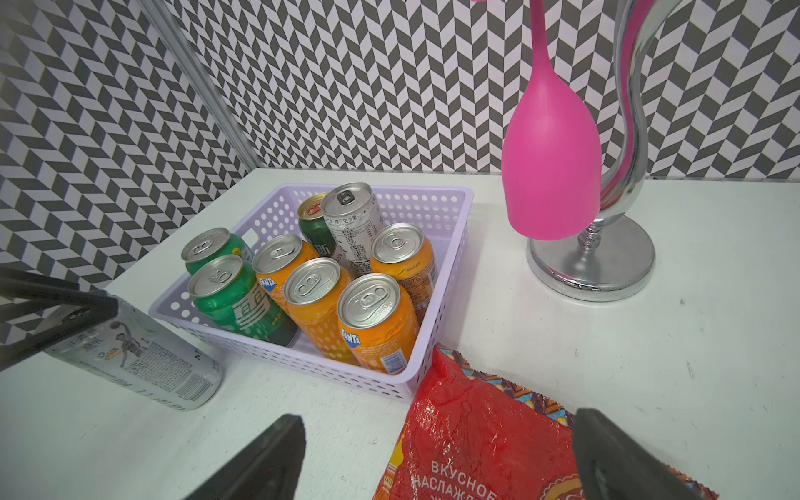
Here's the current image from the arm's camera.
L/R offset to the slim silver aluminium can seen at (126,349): left 10 in
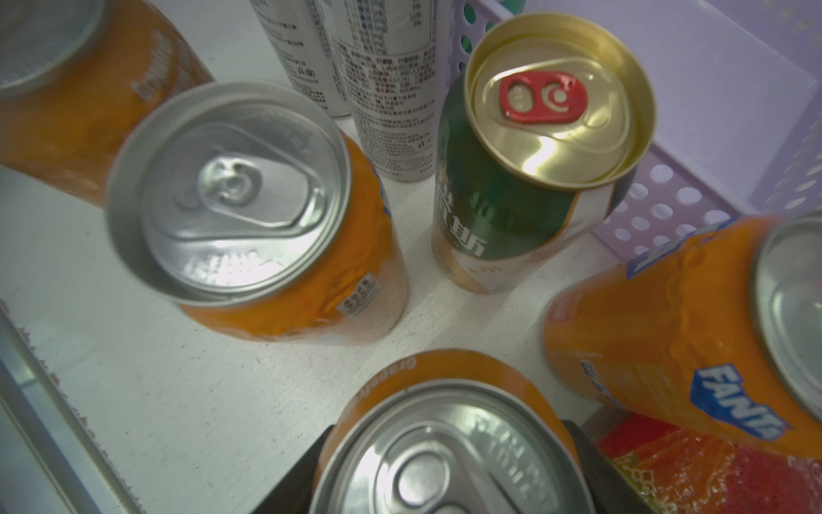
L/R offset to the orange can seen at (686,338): right 3 in
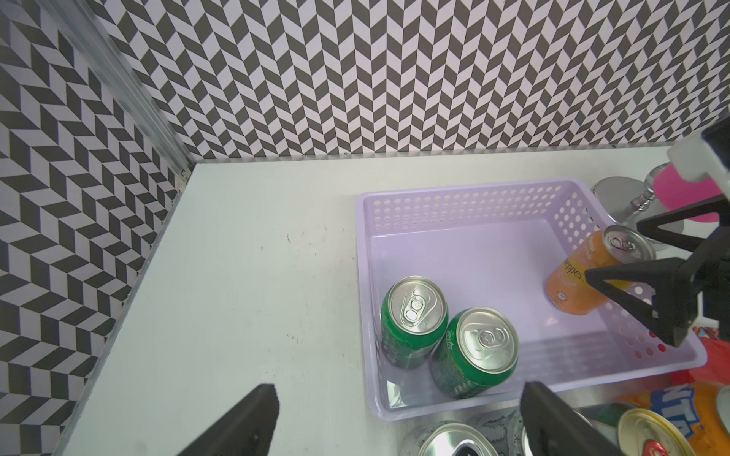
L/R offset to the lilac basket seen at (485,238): right 6 in
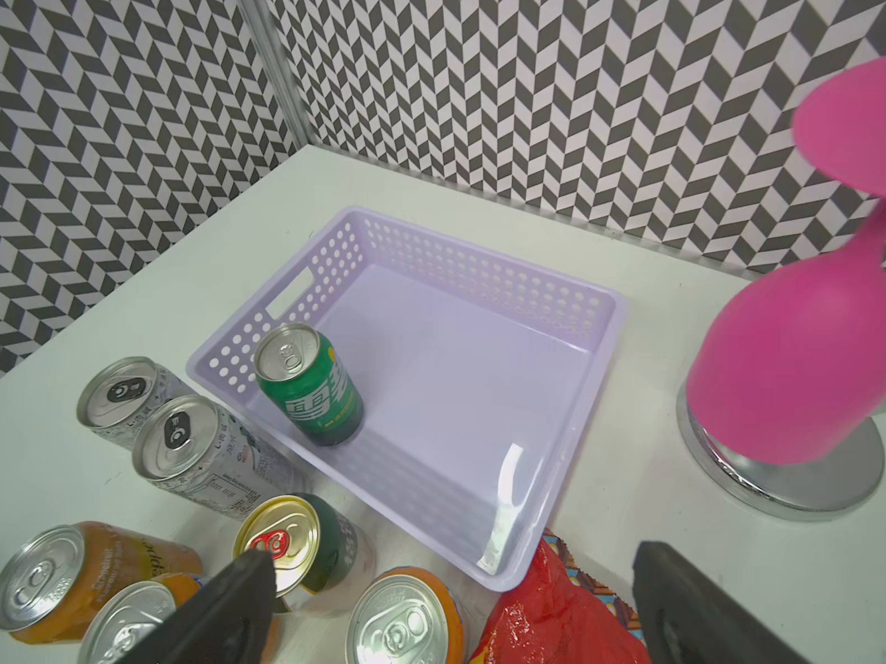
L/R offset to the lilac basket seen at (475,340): right 2 in
